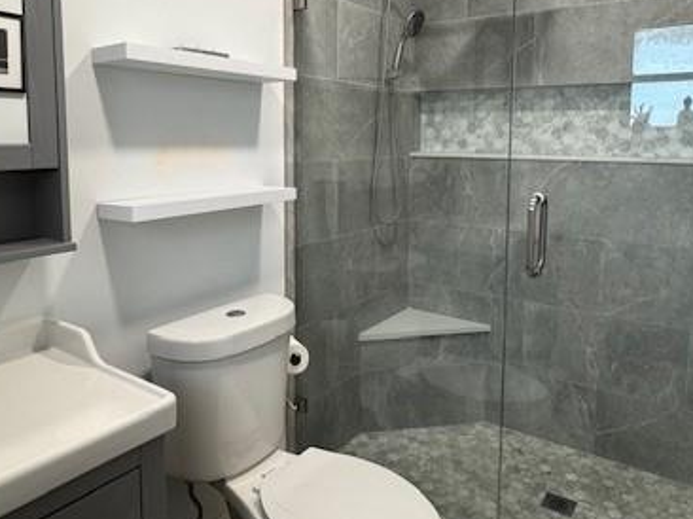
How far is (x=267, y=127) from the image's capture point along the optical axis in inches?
74.3

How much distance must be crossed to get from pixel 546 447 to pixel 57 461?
2.13m

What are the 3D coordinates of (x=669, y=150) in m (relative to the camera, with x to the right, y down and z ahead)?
(1.30, -0.45, 2.12)

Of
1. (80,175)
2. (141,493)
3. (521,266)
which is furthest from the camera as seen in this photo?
(521,266)

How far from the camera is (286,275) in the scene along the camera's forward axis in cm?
207

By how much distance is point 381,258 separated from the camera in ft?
8.50

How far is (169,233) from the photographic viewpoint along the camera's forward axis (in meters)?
1.61

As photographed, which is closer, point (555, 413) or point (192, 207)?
point (192, 207)

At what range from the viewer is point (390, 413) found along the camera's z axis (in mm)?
2529

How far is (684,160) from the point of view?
208cm

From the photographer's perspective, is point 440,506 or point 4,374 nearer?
point 4,374

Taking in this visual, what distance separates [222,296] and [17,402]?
781 mm

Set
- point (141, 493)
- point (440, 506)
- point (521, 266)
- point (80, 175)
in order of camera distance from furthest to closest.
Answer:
point (521, 266) > point (440, 506) > point (80, 175) > point (141, 493)

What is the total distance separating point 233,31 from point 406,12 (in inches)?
41.8

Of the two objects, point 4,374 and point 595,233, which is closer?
point 4,374

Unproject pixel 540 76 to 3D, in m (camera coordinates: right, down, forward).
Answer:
(0.87, -0.83, 2.31)

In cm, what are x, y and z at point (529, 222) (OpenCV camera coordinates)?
(79, -17, 233)

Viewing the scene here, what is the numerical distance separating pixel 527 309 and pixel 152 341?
1.68 meters

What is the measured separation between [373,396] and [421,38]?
1704mm

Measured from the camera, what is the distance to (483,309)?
2601 millimetres

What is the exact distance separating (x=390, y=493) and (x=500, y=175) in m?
1.55

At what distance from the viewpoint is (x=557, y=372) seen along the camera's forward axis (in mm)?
2469

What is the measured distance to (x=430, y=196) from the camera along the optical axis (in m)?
2.68
